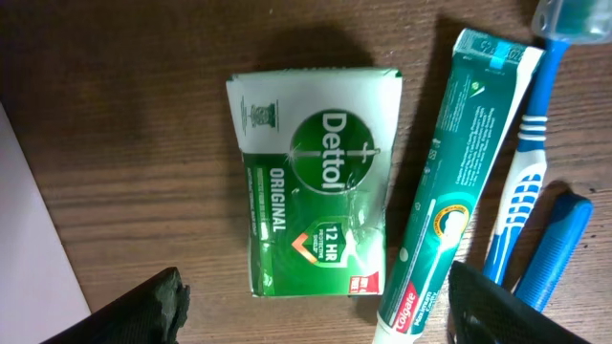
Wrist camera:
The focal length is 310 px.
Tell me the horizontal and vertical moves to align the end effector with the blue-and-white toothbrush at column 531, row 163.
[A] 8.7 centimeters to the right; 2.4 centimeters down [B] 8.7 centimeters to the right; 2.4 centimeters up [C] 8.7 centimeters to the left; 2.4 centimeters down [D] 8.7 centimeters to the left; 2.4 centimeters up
B
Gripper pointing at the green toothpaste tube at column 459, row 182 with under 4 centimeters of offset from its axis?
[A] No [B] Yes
A
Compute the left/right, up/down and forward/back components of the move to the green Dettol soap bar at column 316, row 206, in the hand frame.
0.4 centimeters to the right; 1.5 centimeters up; 2.1 centimeters forward.
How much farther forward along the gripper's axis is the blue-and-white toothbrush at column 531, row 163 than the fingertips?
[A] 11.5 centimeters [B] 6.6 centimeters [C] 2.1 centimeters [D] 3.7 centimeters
D
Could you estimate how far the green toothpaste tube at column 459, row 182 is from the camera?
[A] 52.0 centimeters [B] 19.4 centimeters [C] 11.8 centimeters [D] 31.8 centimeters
C
